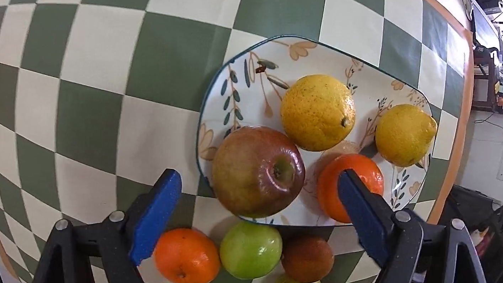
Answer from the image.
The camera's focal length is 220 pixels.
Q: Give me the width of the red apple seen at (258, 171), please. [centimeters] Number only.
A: 6.5
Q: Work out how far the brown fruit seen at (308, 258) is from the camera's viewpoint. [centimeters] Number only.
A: 17.2
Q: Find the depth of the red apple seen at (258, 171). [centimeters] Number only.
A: 13.0
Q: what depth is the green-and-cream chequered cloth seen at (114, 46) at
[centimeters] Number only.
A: 15.9
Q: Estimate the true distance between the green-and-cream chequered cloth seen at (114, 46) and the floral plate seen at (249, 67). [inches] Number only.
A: 4.9
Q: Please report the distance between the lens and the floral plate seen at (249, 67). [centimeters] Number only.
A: 16.6
